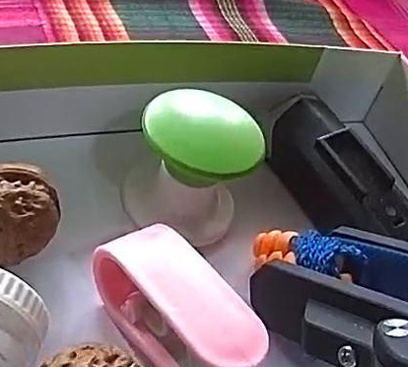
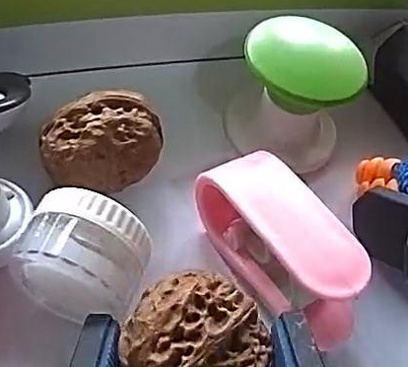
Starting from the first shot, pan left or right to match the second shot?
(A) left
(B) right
(A) left
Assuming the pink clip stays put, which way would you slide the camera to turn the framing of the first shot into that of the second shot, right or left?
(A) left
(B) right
(A) left
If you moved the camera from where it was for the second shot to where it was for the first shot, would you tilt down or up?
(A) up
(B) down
(A) up
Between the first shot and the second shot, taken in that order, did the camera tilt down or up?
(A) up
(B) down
(B) down
